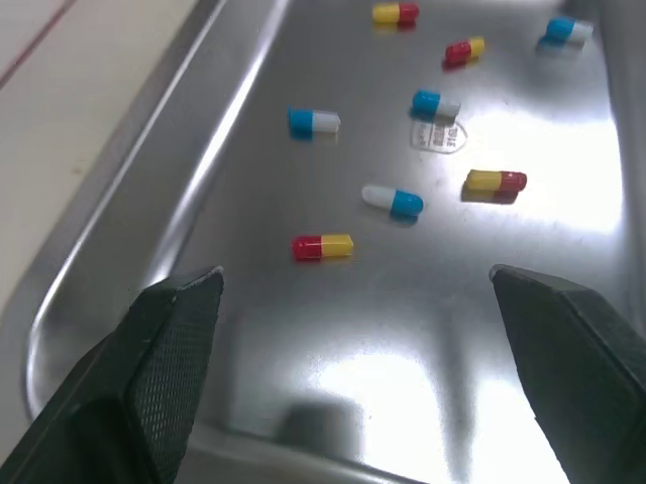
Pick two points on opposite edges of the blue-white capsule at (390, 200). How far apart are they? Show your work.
True size ≈ 2.2 cm
Edge pixels: (361, 193), (422, 208)
Size in pixels = √((422 − 361)² + (208 − 193)²) = 63 px
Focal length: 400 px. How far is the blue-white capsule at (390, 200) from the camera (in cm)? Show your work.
Distance = focal length × true size / size in pixels = 400 × 2.2 / 63 = 14.0 cm
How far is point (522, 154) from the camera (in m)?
0.155
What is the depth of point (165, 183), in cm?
14.2
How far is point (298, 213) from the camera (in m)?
0.144
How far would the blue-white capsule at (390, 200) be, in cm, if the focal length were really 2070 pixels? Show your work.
Distance = focal length × true size / size in pixels = 2070 × 2.2 / 63 = 72.3 cm
